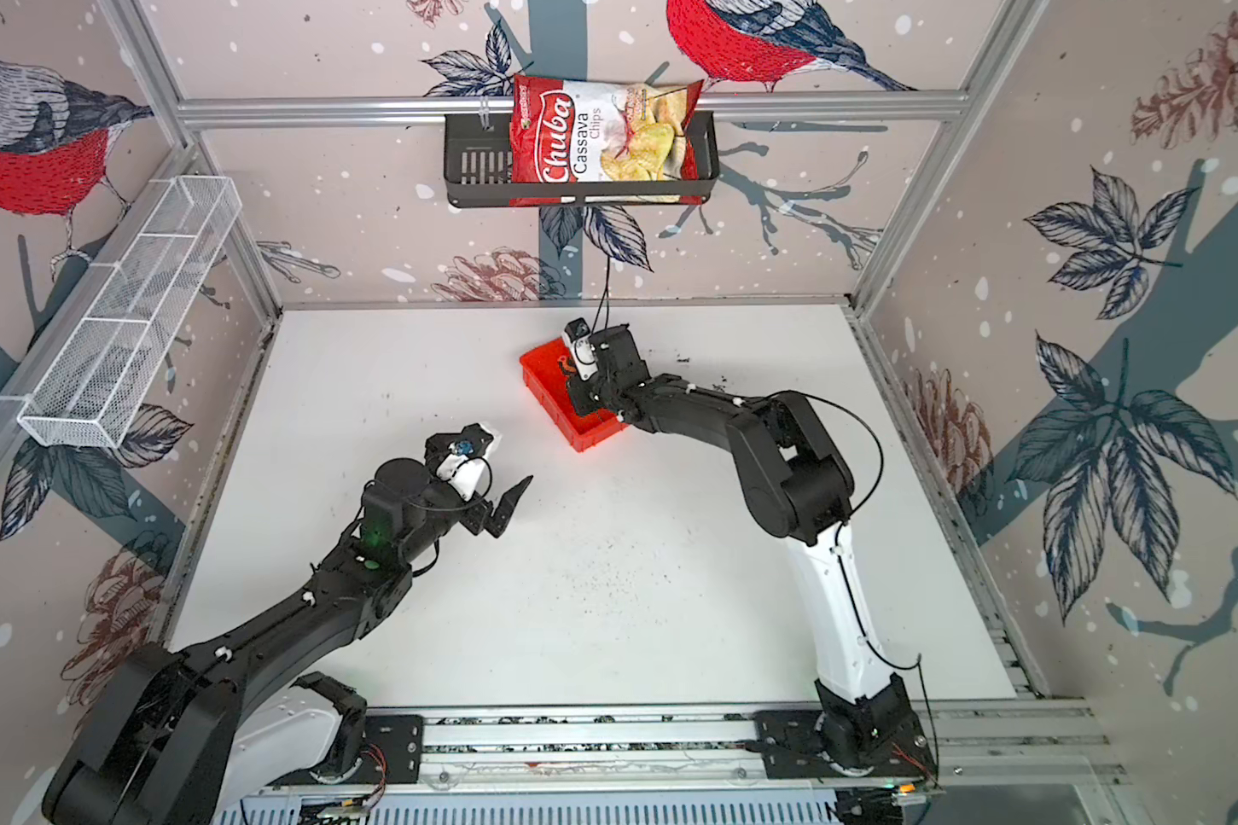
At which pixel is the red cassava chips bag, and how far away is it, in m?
(564, 130), 0.891 m
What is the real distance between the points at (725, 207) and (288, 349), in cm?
85.5
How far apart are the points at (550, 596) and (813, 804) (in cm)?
38.2
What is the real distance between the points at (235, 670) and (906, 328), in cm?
116.4
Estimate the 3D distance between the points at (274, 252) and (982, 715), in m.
1.30
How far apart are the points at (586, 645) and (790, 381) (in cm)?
59.2
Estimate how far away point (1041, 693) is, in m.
0.83
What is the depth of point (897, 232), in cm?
112.1
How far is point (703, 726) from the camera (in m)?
0.79
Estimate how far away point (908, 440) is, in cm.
105.7
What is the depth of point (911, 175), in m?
1.06
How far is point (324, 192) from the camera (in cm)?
108.1
